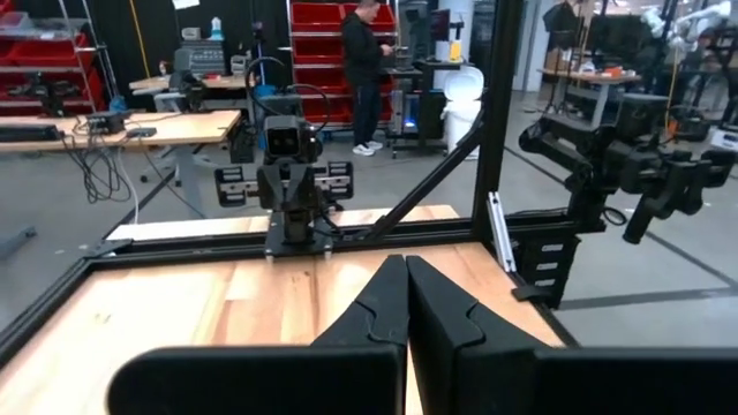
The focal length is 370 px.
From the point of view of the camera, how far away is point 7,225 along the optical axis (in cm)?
269.0

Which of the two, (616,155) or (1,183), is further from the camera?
(1,183)

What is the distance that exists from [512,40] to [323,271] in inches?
19.68

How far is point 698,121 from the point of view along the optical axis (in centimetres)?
447.7

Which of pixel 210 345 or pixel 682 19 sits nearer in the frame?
pixel 210 345

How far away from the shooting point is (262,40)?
436.3cm

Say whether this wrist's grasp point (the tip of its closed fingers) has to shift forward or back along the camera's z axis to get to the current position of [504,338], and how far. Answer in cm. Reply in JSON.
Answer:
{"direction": "back", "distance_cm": 4.9}

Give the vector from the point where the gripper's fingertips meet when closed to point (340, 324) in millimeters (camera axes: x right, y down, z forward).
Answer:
(-16, 1, -43)

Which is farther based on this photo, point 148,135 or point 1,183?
point 1,183

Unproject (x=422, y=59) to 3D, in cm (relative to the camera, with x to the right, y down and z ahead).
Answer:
(58.3, -174.8, 428.9)

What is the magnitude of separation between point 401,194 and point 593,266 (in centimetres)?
155.4

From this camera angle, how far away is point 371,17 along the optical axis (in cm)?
420.0

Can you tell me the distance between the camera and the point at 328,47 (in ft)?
14.60

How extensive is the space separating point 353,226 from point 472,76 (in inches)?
140.16

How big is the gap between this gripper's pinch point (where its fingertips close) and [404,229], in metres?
0.66

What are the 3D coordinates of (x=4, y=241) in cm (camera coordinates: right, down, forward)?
(-236.2, 19.6, 237.4)

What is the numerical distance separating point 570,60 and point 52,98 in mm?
5499

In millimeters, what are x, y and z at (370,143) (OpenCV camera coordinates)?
(-16, -805, 4459)

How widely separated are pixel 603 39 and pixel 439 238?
5.50 meters

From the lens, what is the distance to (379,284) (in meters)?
0.08

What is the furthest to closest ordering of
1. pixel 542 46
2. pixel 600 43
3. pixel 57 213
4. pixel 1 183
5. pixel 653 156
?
1. pixel 542 46
2. pixel 600 43
3. pixel 1 183
4. pixel 57 213
5. pixel 653 156

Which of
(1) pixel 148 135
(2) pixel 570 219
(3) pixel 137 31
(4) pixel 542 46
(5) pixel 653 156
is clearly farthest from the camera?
(4) pixel 542 46

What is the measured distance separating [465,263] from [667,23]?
572.7 cm

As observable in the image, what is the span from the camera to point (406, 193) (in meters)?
3.26

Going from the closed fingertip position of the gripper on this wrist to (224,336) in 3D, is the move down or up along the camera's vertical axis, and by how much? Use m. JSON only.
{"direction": "down", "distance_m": 0.155}

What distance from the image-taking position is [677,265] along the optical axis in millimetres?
2208

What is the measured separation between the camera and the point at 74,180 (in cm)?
352.8
